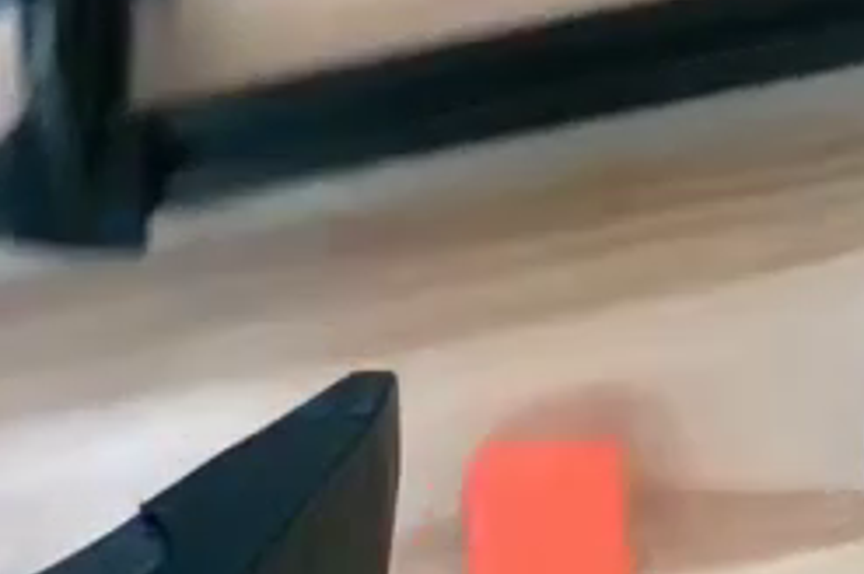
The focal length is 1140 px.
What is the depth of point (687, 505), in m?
0.236
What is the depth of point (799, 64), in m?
0.224
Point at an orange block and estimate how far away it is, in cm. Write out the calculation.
Position in the image: (550, 498)
Edges: (466, 540), (627, 540)
Size in the image = 627 - 466 = 161 px
Real size ≈ 3.0 cm
Distance from the camera = focal length × real size / size in the image = 1140 × 3.0 / 161 = 21.2 cm
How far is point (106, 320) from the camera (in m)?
0.238
